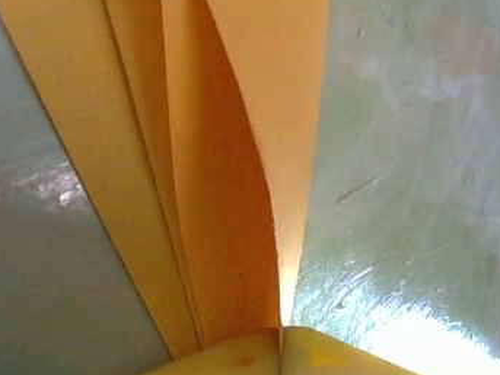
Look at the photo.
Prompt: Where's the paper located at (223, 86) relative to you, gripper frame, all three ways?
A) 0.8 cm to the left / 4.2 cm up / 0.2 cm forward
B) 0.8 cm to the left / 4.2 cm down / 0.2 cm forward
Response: A)

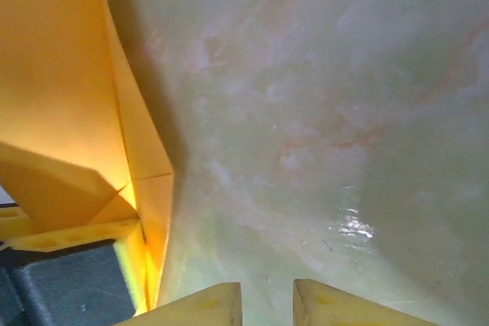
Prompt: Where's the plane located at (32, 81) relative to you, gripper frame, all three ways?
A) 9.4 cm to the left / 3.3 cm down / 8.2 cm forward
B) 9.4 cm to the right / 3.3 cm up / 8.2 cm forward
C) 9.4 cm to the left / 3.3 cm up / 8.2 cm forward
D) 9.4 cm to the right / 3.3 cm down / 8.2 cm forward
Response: C)

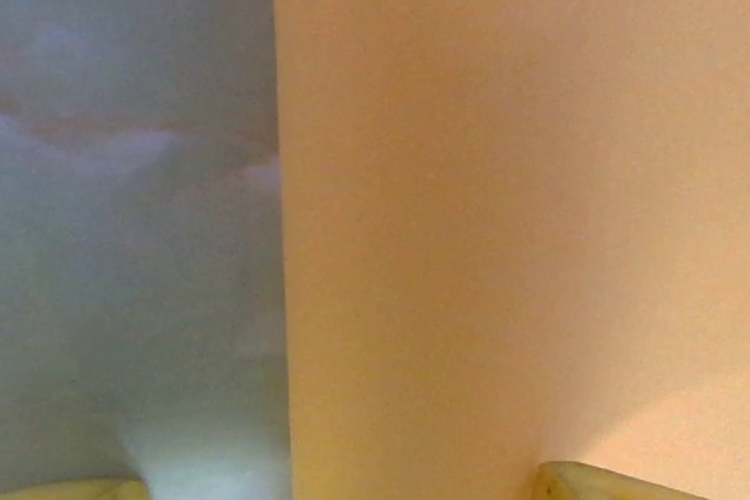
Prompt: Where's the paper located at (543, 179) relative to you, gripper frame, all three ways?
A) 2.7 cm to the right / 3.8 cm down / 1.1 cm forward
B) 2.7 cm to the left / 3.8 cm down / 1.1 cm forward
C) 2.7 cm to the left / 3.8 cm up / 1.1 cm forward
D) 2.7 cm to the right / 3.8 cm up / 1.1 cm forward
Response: D)

